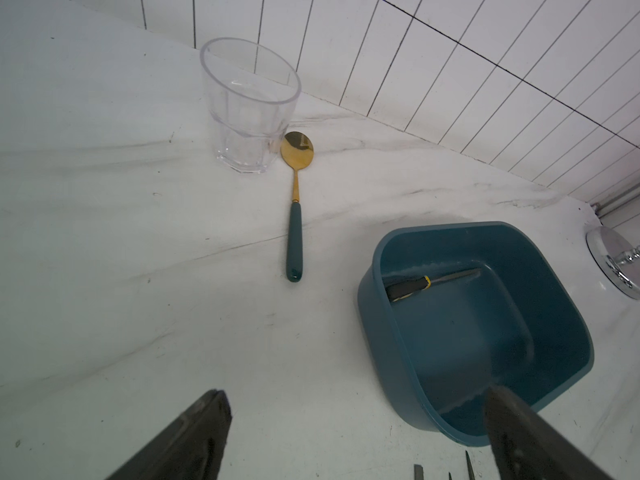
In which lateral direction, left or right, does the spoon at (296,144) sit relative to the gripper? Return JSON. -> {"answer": "left"}
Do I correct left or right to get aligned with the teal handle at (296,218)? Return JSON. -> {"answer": "left"}
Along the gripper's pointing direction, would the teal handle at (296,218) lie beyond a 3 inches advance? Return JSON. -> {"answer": true}
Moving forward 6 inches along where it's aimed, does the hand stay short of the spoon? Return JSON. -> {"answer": true}
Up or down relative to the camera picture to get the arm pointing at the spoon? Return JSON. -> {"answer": "up"}
